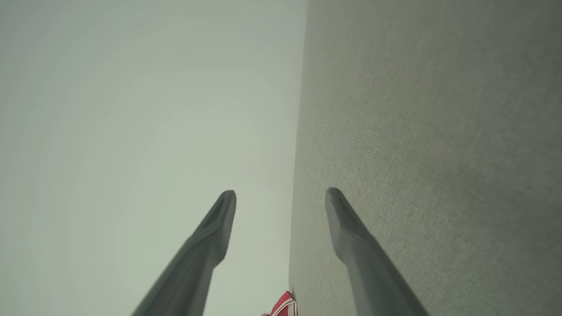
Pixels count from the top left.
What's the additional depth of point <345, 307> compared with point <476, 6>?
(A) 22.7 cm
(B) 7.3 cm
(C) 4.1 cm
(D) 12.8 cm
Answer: (D)
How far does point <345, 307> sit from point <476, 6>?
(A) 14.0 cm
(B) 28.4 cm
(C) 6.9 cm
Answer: (B)
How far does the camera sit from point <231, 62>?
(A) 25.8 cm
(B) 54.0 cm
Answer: (B)
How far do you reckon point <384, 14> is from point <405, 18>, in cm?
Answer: 2.6 cm
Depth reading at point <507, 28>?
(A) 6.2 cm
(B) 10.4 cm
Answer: (B)
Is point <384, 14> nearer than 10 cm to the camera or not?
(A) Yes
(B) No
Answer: (B)
